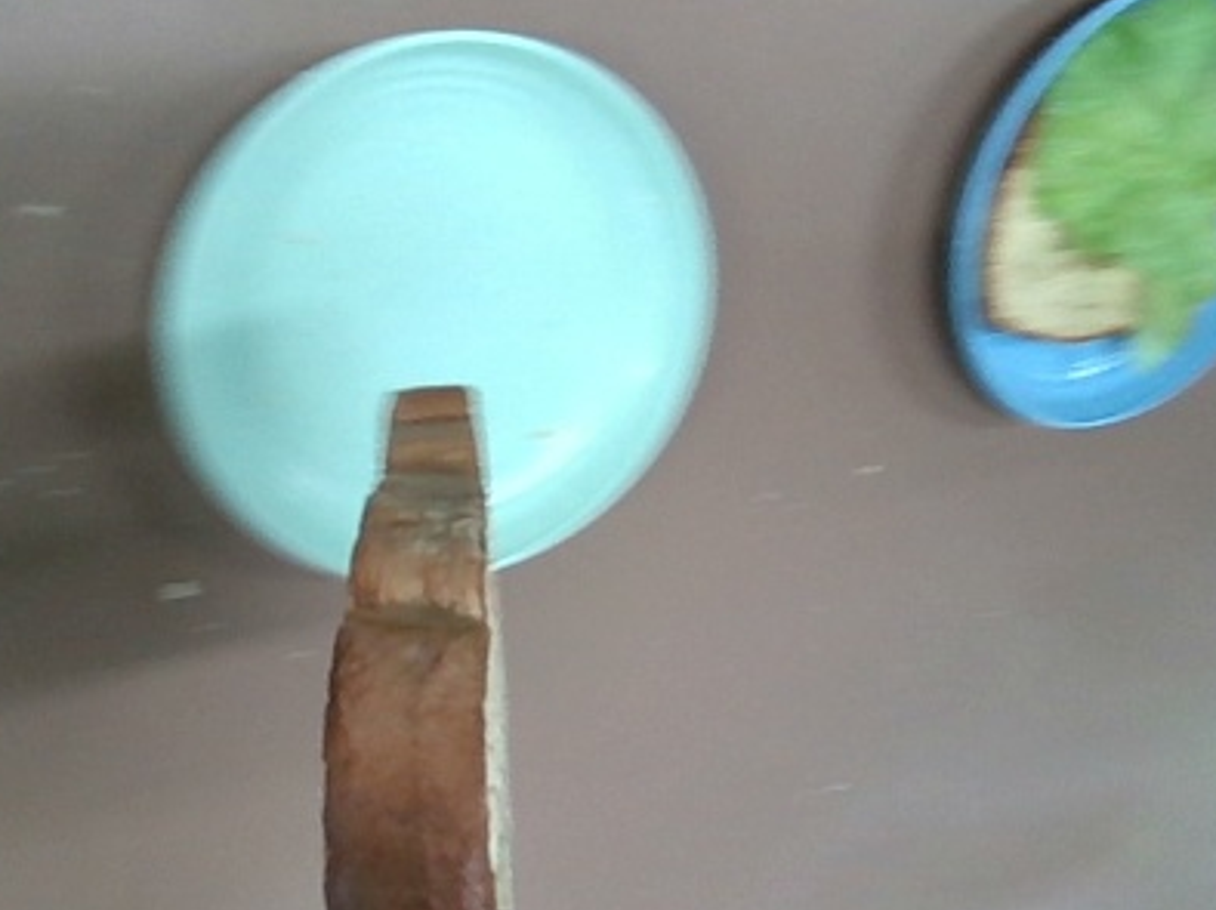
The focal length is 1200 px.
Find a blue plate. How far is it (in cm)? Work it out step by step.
Location: (452, 208)
Opposite edges: (157, 315), (714, 284)
Apparent span = √((714 - 157)² + (315 - 284)²) = 558 px
True span ≈ 21.0 cm
Depth = focal length · true span / apparent span = 1200 · 21.0 / 558 = 45.2 cm
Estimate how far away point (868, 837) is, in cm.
67.1
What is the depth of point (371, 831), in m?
0.128
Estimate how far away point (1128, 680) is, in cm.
69.2
